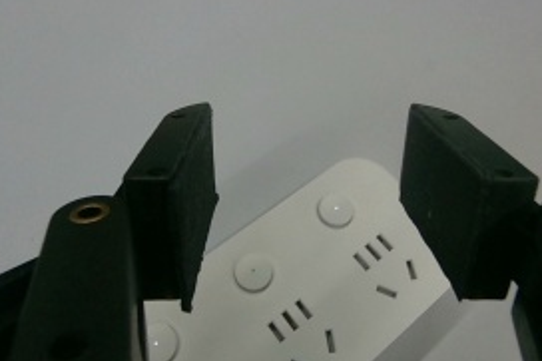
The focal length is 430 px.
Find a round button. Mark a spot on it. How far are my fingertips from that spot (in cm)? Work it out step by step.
Where the fingertips would meet: at (318, 182), depth ≈ 11.2 cm
Round button: at (254, 268), depth ≈ 16.4 cm
Forward = object depth - fingertip depth = 16.4 - 11.2 = 5.2 cm
Right of the fingertips ≈ -1.9 cm
Down from the fingertips ≈ 3.6 cm
Total distance = √(forward² + right² + down²) = √(5.2² + (-1.9)² + 3.6²) = 6.6 cm
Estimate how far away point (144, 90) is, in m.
0.249
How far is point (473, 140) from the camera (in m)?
0.090
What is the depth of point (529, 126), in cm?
24.2
